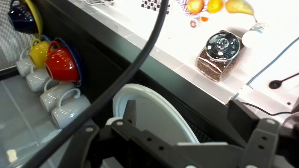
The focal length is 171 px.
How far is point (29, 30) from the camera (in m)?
0.526
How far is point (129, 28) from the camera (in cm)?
114.7
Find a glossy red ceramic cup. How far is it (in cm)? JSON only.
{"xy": [62, 66], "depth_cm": 41.9}
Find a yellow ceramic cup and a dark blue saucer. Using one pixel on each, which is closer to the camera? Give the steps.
Yellow ceramic cup: pixel (39, 54), depth ≈ 51.0 cm
Dark blue saucer: pixel (77, 62), depth ≈ 41.6 cm
Comparison: 41.6 < 51.0
Answer: dark blue saucer
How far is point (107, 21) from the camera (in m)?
1.181
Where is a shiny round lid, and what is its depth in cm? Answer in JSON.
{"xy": [223, 47], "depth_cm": 68.1}
